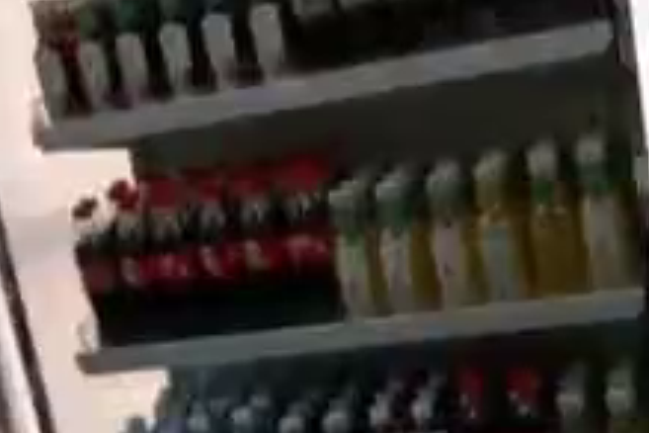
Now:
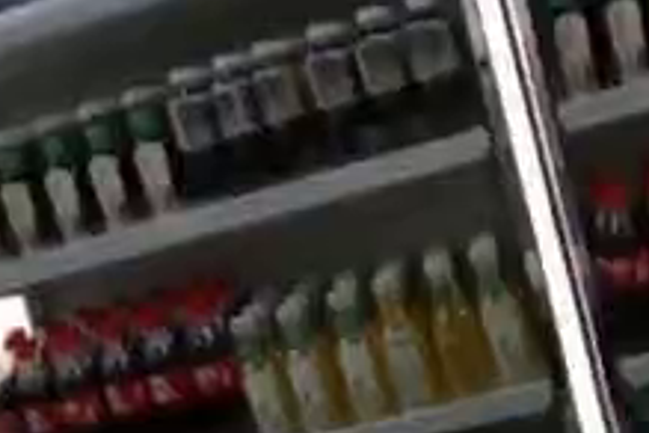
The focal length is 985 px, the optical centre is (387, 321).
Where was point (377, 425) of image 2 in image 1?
[463, 314]
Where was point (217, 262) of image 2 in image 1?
[323, 133]
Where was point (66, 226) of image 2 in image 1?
[177, 82]
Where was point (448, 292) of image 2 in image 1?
[550, 188]
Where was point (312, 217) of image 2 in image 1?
[421, 99]
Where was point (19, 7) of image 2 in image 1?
out of view
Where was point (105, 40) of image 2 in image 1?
out of view
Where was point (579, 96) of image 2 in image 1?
out of view
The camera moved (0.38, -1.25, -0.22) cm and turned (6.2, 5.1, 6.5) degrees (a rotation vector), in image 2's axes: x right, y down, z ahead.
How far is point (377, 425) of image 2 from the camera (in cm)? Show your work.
Match in image 1: (463, 314)
Lens distortion: small
With the camera's turn undone = (463, 314) rotated by (-6.2, -5.1, -6.5) degrees = (380, 417)
Parallax in y = 417 − 425 = -8 px, too small to triangulate
Depth ≈ 139.3 cm
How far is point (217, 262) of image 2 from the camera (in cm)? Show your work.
Match in image 1: (323, 133)
Lens distortion: small
With the camera's turn undone = (323, 133) rotated by (-6.2, -5.1, -6.5) degrees = (221, 253)
Parallax in y = 253 − 262 = -9 px, too small to triangulate
Depth ≈ 176.1 cm
